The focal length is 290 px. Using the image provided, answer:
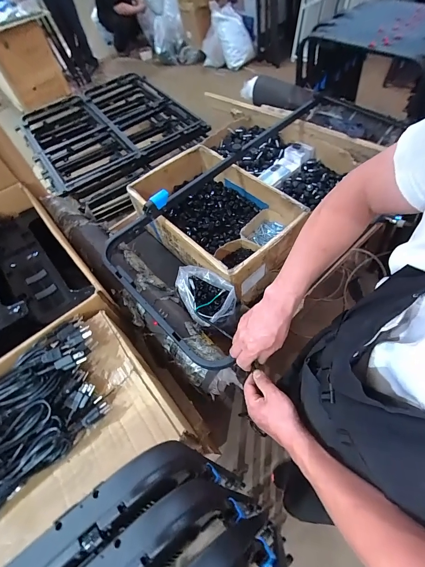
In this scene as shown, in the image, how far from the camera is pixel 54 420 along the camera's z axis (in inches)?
20.68

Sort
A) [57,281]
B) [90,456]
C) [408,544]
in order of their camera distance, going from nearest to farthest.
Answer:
[408,544], [90,456], [57,281]

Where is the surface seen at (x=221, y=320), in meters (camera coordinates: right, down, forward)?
(0.023, 0.098, 0.754)

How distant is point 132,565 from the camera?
0.320 m

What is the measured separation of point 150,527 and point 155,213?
0.713 m

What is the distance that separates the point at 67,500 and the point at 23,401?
0.604 ft

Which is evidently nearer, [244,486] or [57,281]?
[57,281]

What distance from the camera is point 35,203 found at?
2.890 feet

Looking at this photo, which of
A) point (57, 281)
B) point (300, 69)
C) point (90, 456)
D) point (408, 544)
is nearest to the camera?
point (408, 544)

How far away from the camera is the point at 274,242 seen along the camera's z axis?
0.793 meters

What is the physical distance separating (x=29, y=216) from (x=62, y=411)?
71.5 centimetres

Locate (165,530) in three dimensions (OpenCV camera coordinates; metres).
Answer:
(-0.055, 0.290, 0.336)

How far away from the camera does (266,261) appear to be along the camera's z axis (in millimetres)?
829

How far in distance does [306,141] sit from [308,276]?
2.718 ft

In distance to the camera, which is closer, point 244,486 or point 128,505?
point 128,505

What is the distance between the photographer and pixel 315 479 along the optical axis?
0.418 meters

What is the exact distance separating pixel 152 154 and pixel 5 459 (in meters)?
1.801

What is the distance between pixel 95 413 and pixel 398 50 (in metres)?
1.289

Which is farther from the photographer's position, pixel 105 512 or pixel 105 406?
pixel 105 406

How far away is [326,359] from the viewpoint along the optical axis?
444 millimetres

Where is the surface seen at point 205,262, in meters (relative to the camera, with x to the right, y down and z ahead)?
(-0.021, -0.059, 0.808)

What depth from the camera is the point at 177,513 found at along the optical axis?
0.348 meters

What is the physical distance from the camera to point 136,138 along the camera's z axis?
94.95 inches
